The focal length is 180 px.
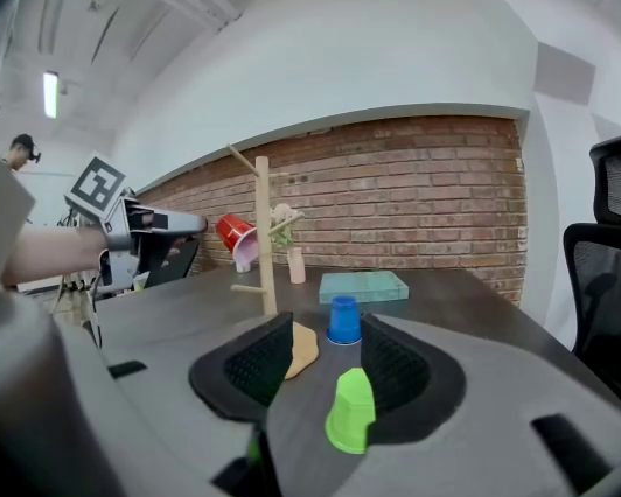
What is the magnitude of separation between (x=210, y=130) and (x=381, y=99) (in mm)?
1001

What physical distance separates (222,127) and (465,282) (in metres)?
1.390

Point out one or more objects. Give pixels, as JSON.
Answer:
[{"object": "green cup", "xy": [351, 411]}]

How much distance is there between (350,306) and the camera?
314 mm

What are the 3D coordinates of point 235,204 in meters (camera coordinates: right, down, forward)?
(-0.477, -0.267, 1.044)

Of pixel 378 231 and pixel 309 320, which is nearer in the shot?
pixel 309 320

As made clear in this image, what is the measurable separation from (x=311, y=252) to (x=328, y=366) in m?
0.643

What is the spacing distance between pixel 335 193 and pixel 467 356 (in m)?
0.794

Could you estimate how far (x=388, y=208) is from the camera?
0.699 meters

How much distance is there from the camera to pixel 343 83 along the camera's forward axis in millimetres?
545

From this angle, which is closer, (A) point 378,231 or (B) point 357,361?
(B) point 357,361

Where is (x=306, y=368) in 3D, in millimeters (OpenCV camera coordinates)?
(-9, 194, 262)

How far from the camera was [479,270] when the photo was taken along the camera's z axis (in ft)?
1.880

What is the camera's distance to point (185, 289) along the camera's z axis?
23.59 inches

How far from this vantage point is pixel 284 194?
2.926 feet

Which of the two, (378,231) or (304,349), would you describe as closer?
(304,349)

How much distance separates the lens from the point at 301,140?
0.804 metres

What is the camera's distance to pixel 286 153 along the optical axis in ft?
2.786
